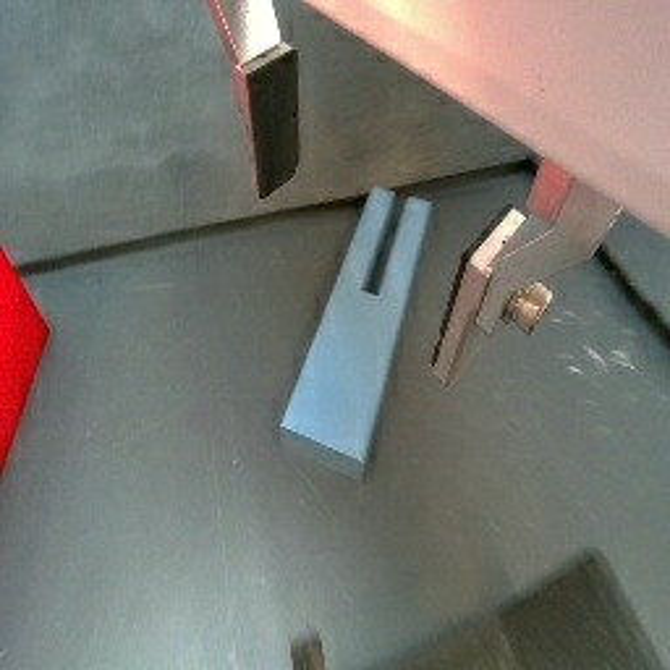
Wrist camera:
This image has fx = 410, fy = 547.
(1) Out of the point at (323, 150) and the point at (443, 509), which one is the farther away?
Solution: The point at (323, 150)
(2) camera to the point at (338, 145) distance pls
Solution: 10.9 inches
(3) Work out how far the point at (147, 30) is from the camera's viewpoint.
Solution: 9.8 inches
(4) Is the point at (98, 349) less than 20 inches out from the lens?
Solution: Yes
